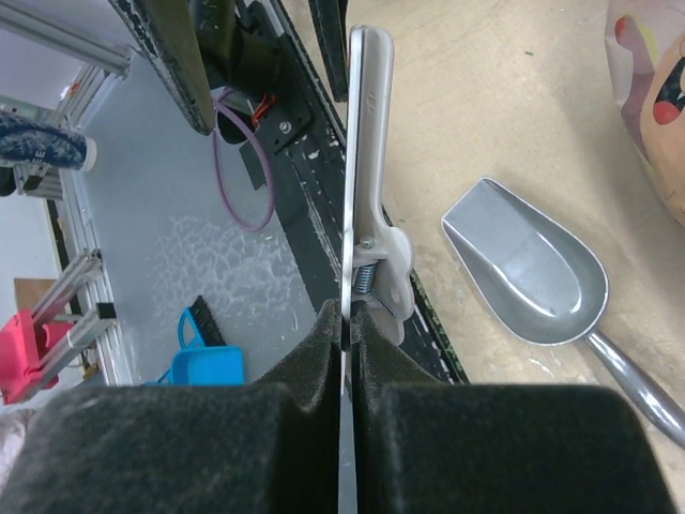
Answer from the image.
Can you tell how far the spot at pixel <522, 372> is from the camera?
(1) 687 mm
(2) 486 mm
(3) 344 mm
Answer: (3) 344 mm
I want to know how far the spot at pixel <233, 200> is from the camera.
(1) 260 mm
(2) 1136 mm
(3) 543 mm
(4) 124 mm
Answer: (3) 543 mm
I'm checking: the spot at pixel <331, 276> further than 600 mm from the camera?
(1) Yes
(2) No
Answer: (2) No
